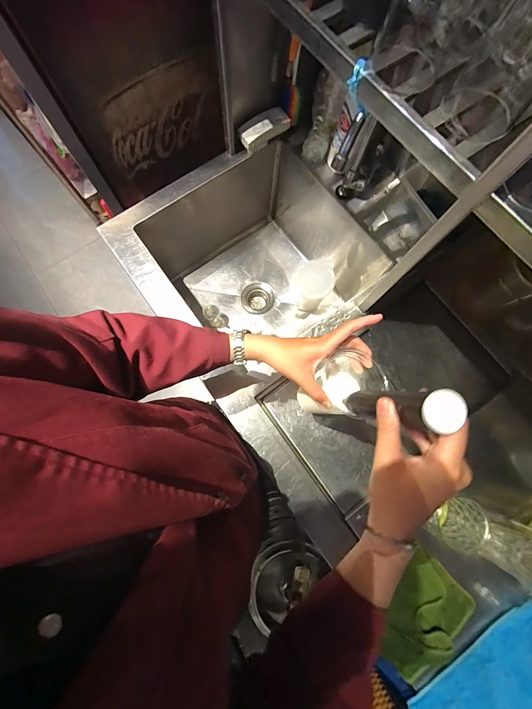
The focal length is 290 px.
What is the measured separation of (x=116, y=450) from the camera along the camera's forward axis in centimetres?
21.3

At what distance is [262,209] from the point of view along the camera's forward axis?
97.5cm

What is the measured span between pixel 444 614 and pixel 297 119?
110.6 cm

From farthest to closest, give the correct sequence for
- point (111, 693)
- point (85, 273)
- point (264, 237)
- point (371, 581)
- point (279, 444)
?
point (85, 273), point (264, 237), point (279, 444), point (371, 581), point (111, 693)

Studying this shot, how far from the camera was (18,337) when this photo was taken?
0.227 meters

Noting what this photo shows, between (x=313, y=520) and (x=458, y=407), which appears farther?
(x=313, y=520)

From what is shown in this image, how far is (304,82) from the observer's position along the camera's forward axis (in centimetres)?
66.2

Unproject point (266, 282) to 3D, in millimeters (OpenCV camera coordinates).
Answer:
(-7, -252, 1003)

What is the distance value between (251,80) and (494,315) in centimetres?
74.3

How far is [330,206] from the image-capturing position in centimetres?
79.5

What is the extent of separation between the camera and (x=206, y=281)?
99.0cm

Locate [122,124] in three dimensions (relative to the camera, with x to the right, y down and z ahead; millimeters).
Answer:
(-329, -522, 633)

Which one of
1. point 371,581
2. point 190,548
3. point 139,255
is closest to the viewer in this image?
point 190,548

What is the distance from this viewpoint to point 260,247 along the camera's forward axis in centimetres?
101.8

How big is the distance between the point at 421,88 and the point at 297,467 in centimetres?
59.7

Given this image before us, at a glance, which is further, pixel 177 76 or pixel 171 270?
pixel 171 270

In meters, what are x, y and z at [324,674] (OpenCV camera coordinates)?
(0.048, 0.274, 0.248)

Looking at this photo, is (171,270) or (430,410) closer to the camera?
(430,410)

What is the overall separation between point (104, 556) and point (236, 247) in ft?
3.239

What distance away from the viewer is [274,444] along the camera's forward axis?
588 millimetres

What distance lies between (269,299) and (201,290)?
235mm

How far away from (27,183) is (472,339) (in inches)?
89.69

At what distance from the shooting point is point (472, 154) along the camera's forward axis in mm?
326
